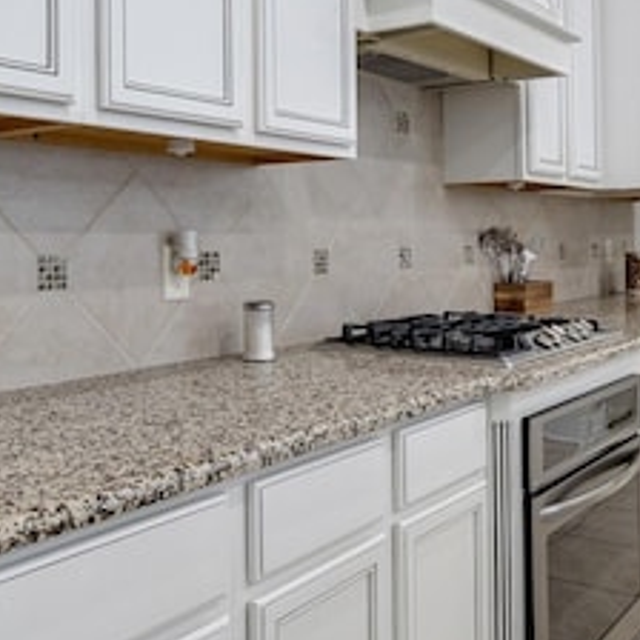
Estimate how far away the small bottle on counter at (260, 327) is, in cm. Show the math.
Edges: (258, 299), (258, 363)
Physical span ≈ 14.3 cm
Span in pixels = 363 - 299 = 64 px
Focal length ≈ 870 px
Depth = focal length * physical span / span in pixels = 870 * 14.3 / 64 = 194.4 cm
